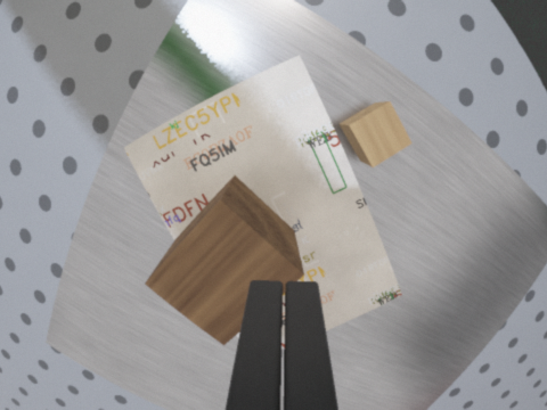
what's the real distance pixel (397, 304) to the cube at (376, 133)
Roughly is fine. I'd say 13 centimeters.
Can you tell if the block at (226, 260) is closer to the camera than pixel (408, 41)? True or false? True
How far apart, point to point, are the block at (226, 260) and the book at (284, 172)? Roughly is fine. Somewhere around 7 centimeters.
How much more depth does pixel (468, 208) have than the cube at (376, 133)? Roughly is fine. About 4 centimeters.
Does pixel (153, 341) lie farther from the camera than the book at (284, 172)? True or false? True
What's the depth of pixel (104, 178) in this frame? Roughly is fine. Somewhere near 21 centimeters.
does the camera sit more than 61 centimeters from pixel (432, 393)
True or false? False
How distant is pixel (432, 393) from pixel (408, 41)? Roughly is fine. Close to 30 centimeters.
